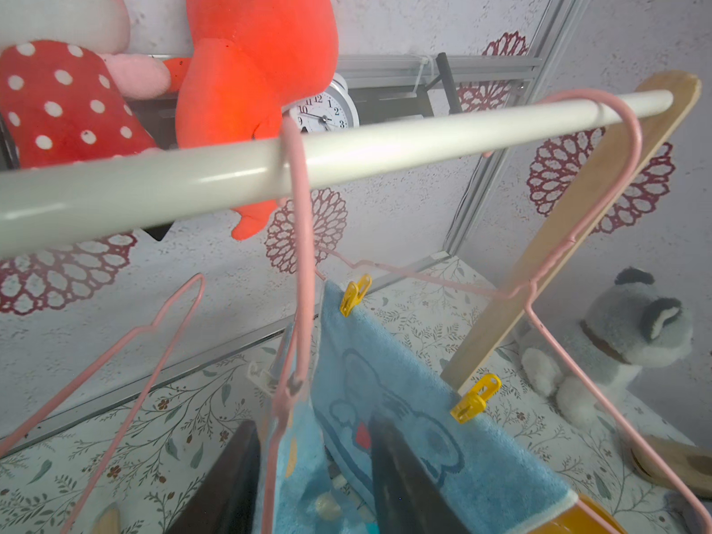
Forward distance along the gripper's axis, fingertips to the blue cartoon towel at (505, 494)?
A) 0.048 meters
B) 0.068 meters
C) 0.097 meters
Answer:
B
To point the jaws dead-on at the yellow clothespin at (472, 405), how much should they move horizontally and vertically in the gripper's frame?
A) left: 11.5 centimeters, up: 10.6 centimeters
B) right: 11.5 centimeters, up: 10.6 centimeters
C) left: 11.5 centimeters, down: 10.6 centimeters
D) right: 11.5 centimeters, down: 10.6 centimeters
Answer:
D
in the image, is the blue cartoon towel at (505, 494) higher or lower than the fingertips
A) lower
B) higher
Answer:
A
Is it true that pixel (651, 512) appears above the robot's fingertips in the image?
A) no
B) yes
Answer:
A
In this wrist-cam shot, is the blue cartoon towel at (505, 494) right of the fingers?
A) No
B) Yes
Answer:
B
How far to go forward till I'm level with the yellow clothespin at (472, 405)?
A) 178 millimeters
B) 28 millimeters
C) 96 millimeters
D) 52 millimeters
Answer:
C
